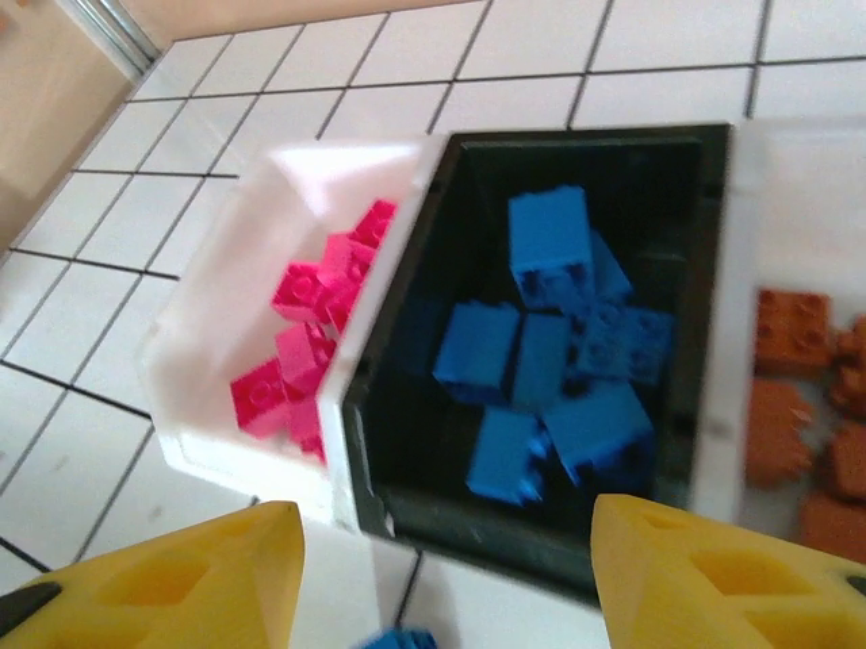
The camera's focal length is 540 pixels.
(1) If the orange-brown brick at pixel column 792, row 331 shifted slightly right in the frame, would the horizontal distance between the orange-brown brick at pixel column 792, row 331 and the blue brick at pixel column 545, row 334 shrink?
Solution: No.
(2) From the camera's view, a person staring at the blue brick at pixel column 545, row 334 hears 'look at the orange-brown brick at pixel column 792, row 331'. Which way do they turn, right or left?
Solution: Right.
